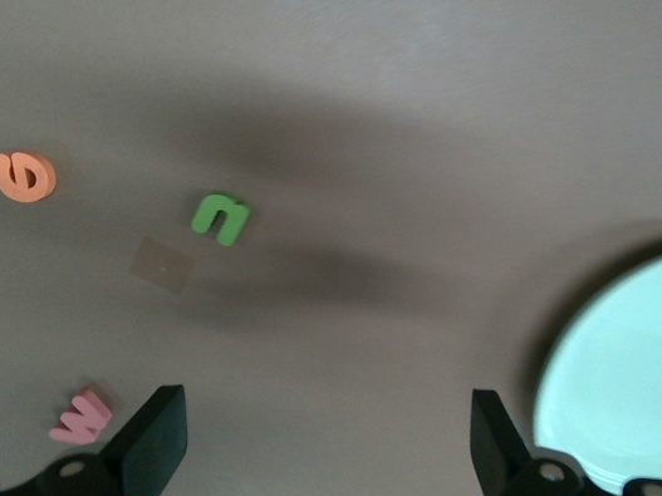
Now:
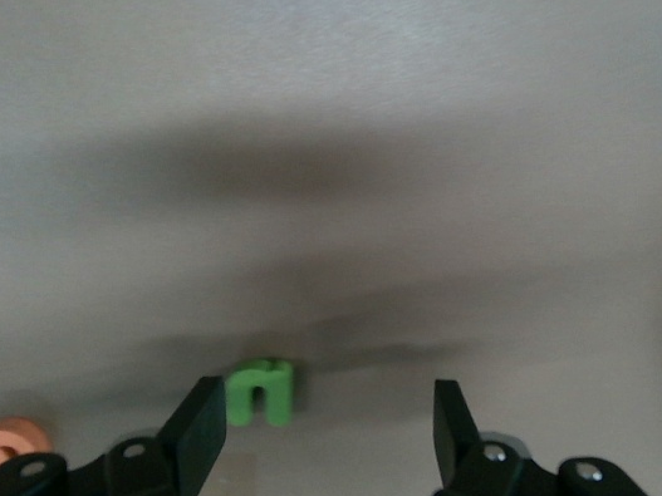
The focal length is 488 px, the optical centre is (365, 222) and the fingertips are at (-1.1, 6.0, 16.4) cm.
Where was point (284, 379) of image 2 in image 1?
[242, 214]
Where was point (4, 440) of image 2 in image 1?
[30, 164]
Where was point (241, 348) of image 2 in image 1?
[222, 181]
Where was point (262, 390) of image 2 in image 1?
[224, 213]
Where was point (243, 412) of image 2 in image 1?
[205, 224]
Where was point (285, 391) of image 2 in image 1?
[239, 223]
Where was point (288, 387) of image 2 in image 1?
[242, 222]
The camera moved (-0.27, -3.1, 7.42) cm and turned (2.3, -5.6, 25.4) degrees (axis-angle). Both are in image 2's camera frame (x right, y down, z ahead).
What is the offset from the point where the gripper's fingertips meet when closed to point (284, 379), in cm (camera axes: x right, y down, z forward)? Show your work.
Match in image 1: (242, 214)
Lens distortion: small
With the camera's turn undone = (242, 214) rotated by (-2.3, 5.6, -25.4) degrees = (302, 275)
Shift in y = 275 - 379 = -104 px
Pixels from centre = 275 - 222 = 53 px
Depth = (focal length * move down - pixels from centre * move ahead) / shift = (488 * (-3.1) - 53 * 7.42) / (-104) = (-1512.8 - 393.26) / (-104) = -1906.06 / (-104) = 18.3 cm
Right of the camera = (x - centre x) * depth / focal length = (284 - 365) * 18.3 / 488 = -3.0 cm
Down from the camera = (y - centre y) * depth / focal length = (379 - 222) * 18.3 / 488 = 5.9 cm
Offset = (right, down, depth) - fingertips = (-3.0, 5.9, 18.3) - (-1.1, 6.0, 16.4) = (-1.9, -0.1, 1.9) cm
Between the fingers? no
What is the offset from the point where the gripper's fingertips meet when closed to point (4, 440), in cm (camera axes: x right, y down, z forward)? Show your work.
Match in image 1: (30, 164)
Lens distortion: small
With the camera's turn undone = (30, 164) rotated by (-2.3, 5.6, -25.4) degrees = (105, 317)
Shift in y = 317 - 440 = -123 px
Pixels from centre = 317 - 222 = 95 px
Depth = (focal length * move down - pixels from centre * move ahead) / shift = (488 * (-3.1) - 95 * 7.42) / (-123) = (-1512.8 - 704.9) / (-123) = -2217.7 / (-123) = 18.0 cm
Right of the camera: about -13.5 cm
Down from the camera: about 8.1 cm
Offset = (right, down, depth) - fingertips = (-13.5, 8.1, 18.0) - (-1.1, 6.0, 16.4) = (-12.4, 2.1, 1.6) cm
Between the fingers? no
